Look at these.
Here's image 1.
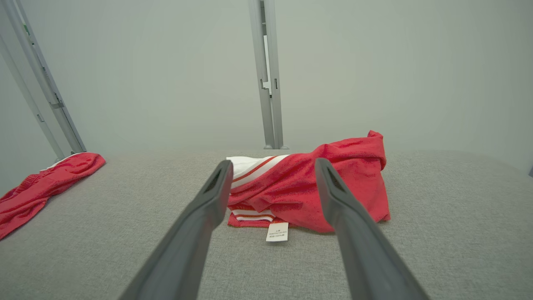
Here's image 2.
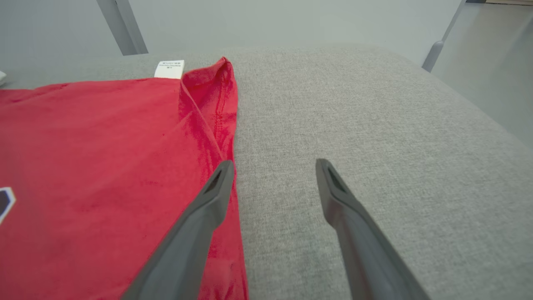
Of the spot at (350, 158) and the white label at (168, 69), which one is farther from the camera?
Of the white label at (168, 69) and the spot at (350, 158), the one with the larger depth is the white label at (168, 69).
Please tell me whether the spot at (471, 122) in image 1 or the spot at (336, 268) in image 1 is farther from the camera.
Of the spot at (471, 122) in image 1 and the spot at (336, 268) in image 1, the more distant from the viewpoint is the spot at (471, 122) in image 1.
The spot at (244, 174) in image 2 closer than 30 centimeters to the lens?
yep
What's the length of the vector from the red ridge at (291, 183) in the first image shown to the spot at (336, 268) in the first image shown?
In the real scene, the red ridge at (291, 183) in the first image shown and the spot at (336, 268) in the first image shown are separated by 10.2 centimeters, point to point.
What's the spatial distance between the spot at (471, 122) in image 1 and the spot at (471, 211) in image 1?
Straight-line distance, the spot at (471, 122) in image 1 to the spot at (471, 211) in image 1: 59.7 centimeters.
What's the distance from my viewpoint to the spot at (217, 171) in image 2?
The spot at (217, 171) in image 2 appears at a camera distance of 9.7 centimeters.
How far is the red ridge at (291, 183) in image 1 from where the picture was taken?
The red ridge at (291, 183) in image 1 is at a depth of 25.7 centimeters.
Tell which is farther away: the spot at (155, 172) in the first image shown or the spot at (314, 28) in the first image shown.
Between the spot at (155, 172) in the first image shown and the spot at (314, 28) in the first image shown, the one lying at greater depth is the spot at (314, 28) in the first image shown.
